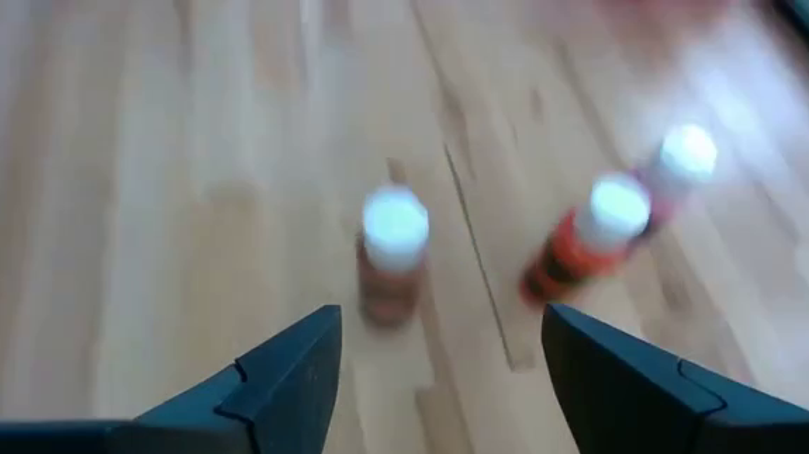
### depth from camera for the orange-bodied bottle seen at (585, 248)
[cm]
21.2

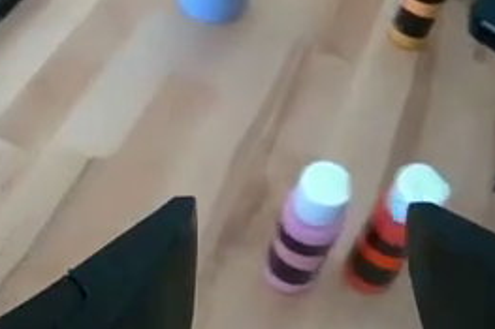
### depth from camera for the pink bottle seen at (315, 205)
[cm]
29.9

